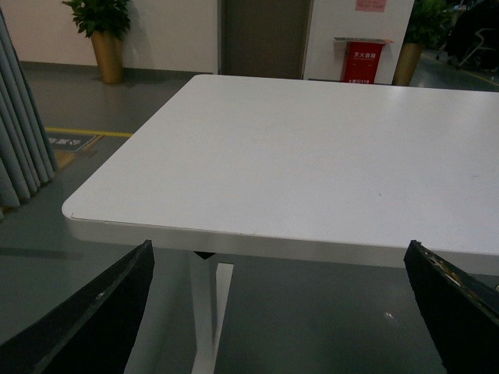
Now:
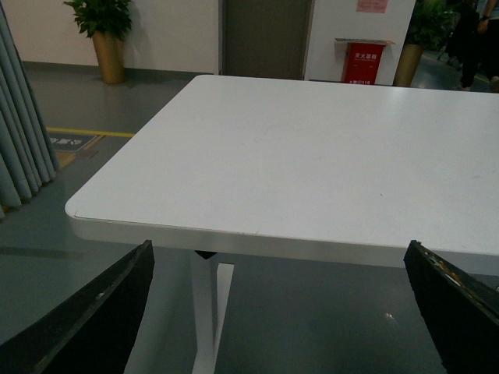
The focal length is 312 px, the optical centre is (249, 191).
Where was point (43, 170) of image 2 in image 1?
[41, 170]
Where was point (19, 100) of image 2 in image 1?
[17, 101]
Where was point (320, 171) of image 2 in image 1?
[318, 171]
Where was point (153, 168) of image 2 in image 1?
[151, 168]
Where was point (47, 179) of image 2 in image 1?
[45, 180]
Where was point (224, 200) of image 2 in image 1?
[223, 200]
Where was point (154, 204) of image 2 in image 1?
[152, 205]
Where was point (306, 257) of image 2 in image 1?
[305, 257]
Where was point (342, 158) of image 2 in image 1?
[341, 158]
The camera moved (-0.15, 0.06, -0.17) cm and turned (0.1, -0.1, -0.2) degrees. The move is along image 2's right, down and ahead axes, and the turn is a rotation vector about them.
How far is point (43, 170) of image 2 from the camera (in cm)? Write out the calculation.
Match in image 1: (41, 170)
Lens distortion: small
Corrected for the turn = (41, 170) rotated by (-0.1, 0.1, 0.2) degrees = (42, 170)
Disparity in x = 42 - 43 = -1 px, too small to triangulate
Depth by eye ≈ 175.5 cm
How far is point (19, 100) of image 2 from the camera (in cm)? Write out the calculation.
Match in image 1: (17, 101)
Lens distortion: small
Corrected for the turn = (17, 101) rotated by (-0.1, 0.1, 0.2) degrees = (18, 101)
Disparity in x = 18 - 19 = -1 px, too small to triangulate
Depth by eye ≈ 151.1 cm
